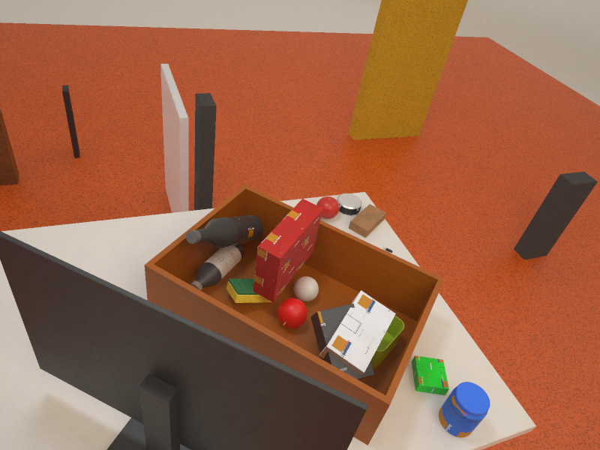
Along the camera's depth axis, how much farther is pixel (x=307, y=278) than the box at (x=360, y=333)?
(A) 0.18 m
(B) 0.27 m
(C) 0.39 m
A
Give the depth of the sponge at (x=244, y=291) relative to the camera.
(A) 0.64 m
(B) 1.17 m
B
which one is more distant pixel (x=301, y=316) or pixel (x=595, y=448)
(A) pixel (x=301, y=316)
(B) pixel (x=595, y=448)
B
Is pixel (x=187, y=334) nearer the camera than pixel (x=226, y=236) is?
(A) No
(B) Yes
B
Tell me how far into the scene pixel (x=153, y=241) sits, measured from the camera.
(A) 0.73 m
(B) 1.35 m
B
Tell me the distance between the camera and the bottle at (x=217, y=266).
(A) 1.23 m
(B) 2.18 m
A
